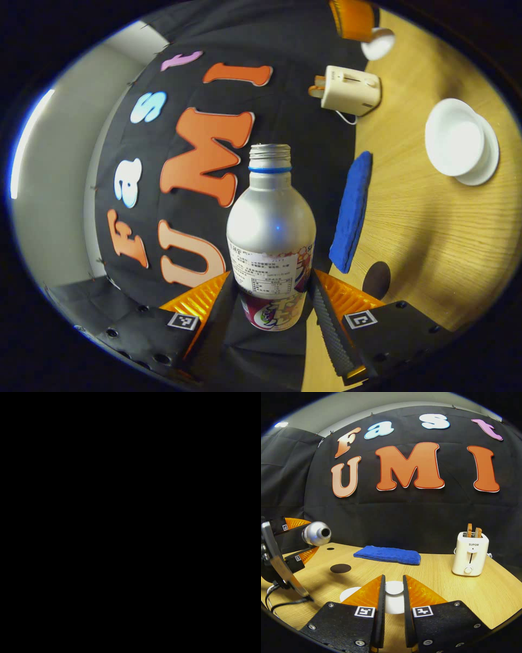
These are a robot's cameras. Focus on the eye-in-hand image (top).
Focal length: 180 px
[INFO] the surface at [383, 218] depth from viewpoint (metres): 0.26
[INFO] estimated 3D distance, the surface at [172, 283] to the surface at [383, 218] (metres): 0.76
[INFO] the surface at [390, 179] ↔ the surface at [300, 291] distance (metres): 0.29
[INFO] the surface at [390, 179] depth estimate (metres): 0.26
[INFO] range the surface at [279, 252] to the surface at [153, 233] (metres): 0.66
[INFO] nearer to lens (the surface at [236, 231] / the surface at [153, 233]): surface at [236, 231]
